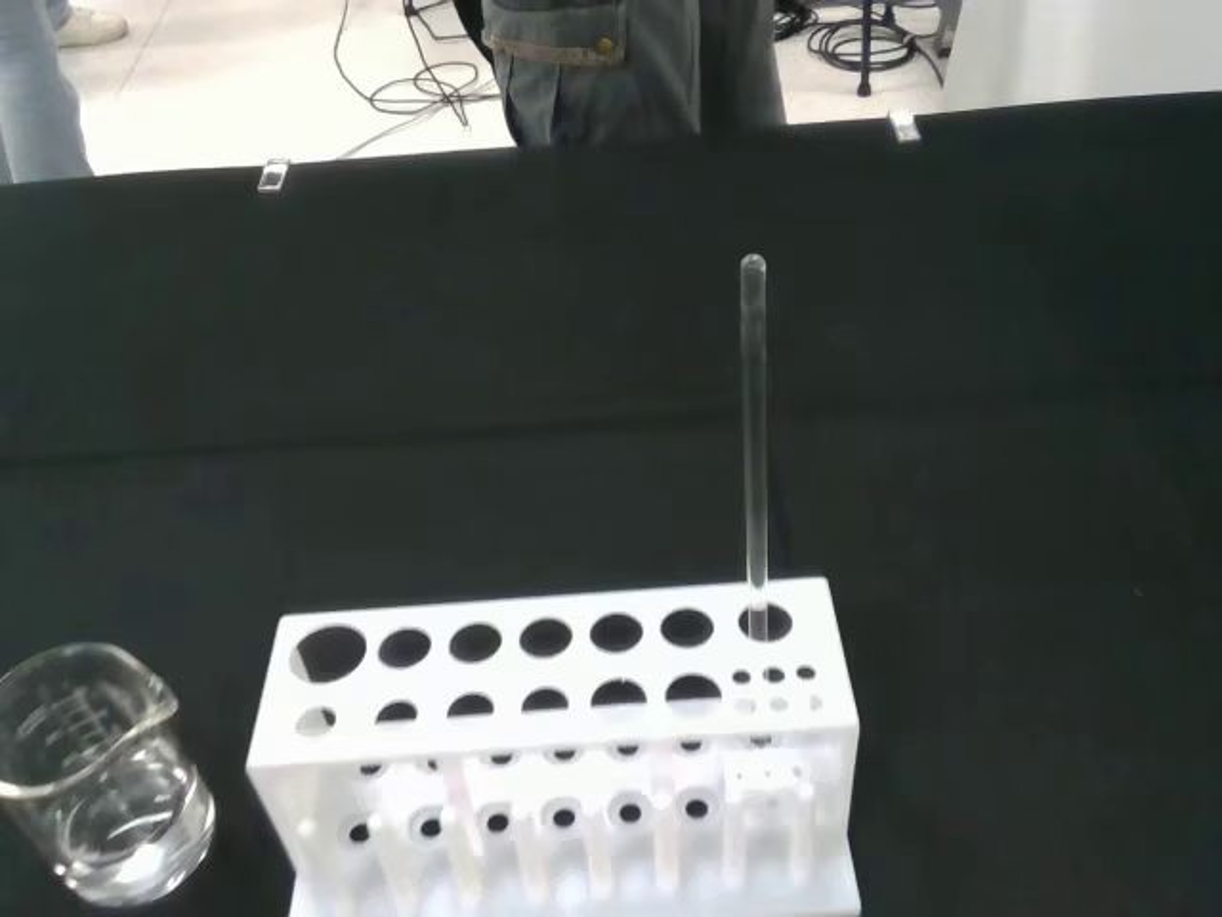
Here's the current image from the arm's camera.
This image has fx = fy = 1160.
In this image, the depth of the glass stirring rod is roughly 37.5cm.
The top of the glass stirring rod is 24.5cm above the tabletop.
